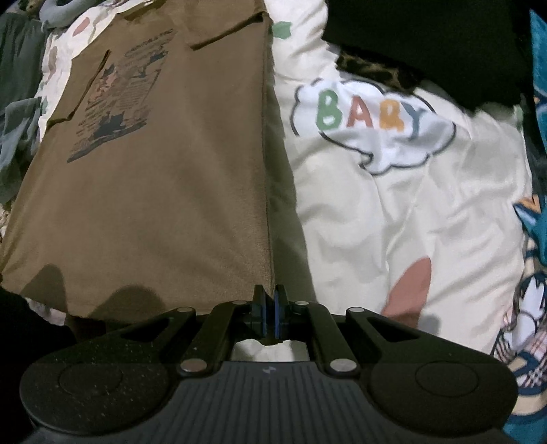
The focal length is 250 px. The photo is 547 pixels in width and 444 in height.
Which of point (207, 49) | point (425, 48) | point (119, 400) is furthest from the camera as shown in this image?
point (207, 49)

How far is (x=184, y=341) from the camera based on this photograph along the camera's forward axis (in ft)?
0.243

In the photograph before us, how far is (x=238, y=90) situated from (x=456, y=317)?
34.4 cm

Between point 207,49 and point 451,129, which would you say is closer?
point 451,129

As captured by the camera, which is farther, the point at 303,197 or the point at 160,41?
the point at 160,41

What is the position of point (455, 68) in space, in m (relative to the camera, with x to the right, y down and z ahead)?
(0.198, -0.179, 0.181)

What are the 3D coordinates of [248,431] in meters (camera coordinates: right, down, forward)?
(-0.005, 0.037, 0.037)

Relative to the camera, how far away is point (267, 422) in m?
0.039

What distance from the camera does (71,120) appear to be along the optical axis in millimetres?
389

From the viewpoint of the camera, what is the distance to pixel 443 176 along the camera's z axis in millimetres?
220

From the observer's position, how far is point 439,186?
0.221 metres

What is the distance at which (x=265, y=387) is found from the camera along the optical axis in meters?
0.050

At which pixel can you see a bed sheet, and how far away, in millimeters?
(393, 205), 235 millimeters

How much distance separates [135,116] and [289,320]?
36.2 centimetres

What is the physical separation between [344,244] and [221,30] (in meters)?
0.363

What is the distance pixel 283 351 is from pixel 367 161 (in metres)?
0.207

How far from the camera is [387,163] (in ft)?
0.777

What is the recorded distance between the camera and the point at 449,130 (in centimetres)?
20.3
